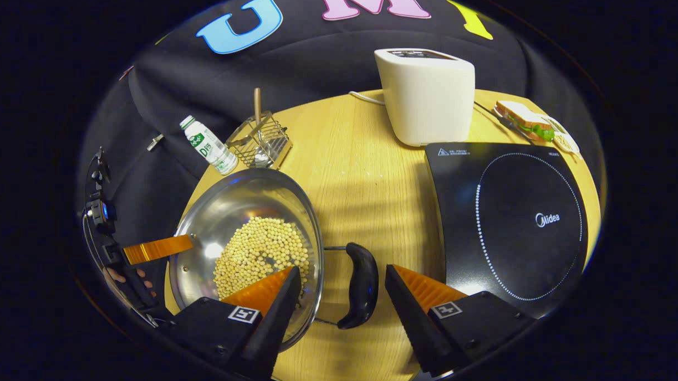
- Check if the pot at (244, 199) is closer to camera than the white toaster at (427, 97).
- No
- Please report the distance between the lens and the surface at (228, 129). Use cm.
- ~61 cm
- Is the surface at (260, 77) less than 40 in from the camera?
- Yes
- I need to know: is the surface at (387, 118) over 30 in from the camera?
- No
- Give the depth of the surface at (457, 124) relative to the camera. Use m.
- ~0.20 m
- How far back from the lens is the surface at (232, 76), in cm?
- ~43 cm
